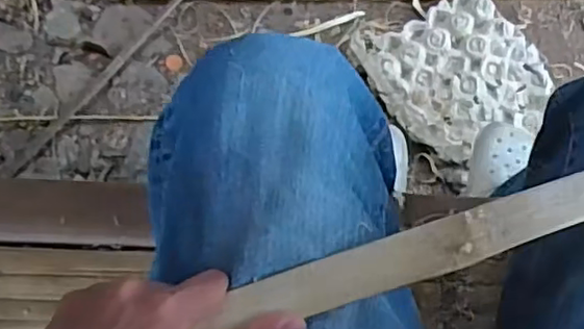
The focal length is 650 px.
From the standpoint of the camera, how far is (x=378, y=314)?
35.9cm

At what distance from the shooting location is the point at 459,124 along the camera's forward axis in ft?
3.58

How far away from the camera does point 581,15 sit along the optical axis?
44.48 inches

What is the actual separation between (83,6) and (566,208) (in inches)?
41.05

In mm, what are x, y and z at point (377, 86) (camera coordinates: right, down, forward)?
(145, -127, 1072)

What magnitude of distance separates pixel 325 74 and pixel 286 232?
0.11 meters

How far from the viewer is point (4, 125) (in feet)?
3.87

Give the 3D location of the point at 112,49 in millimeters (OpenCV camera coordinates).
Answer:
(-283, -188, 1173)

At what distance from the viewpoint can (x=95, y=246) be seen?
0.49 metres

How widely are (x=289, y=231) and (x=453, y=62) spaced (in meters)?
0.82

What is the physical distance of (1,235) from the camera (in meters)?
0.49

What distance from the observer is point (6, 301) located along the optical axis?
1.584ft

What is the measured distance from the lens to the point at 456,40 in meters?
1.11

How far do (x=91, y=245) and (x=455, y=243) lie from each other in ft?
0.88

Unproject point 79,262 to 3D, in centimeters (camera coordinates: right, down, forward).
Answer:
(-14.2, 7.0, 49.1)

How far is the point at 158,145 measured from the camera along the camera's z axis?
0.44 m

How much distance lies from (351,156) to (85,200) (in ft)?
0.65
